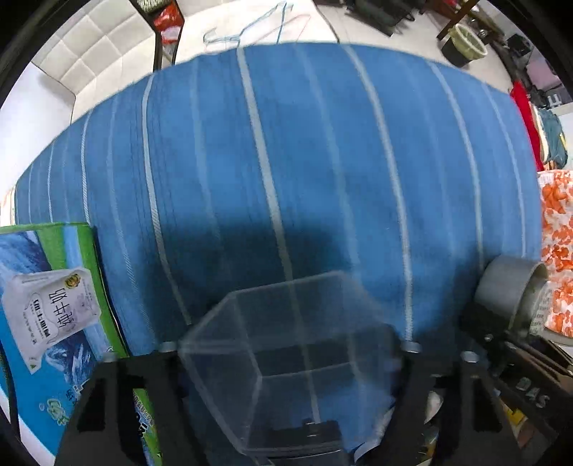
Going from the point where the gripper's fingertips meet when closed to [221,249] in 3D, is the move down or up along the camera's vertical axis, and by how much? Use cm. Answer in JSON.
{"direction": "up", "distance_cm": 3.2}

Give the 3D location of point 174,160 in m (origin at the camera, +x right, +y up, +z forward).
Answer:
(-0.063, 0.046, 0.104)

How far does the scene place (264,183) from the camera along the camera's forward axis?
106 mm

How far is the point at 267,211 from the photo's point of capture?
0.108 m

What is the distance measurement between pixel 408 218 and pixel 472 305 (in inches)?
3.49

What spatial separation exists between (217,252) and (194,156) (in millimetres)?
53

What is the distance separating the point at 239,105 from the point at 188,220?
0.223 feet

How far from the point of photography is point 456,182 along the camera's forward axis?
0.104 m

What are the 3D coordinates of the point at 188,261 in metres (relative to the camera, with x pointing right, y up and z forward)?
(-0.054, -0.009, 0.111)

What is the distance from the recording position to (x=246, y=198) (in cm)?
10.7

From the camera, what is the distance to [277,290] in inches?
4.46

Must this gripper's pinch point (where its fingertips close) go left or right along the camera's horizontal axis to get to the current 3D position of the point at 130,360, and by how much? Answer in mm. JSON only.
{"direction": "left", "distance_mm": 69}

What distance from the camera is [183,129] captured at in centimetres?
10.1

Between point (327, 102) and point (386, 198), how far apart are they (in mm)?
61

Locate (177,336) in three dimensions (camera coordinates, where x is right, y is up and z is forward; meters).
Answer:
(-0.069, -0.057, 0.116)

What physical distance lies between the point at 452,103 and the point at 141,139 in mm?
207

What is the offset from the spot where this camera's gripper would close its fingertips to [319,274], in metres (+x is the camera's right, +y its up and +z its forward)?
(0.017, 0.019, -0.018)

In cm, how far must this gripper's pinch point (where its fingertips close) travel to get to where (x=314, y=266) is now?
3.4

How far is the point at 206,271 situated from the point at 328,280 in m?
0.064

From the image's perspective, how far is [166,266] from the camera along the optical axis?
0.364 ft

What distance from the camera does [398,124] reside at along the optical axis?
0.330 ft

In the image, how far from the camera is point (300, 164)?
10.5 centimetres

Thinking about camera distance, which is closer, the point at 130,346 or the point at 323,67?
the point at 323,67
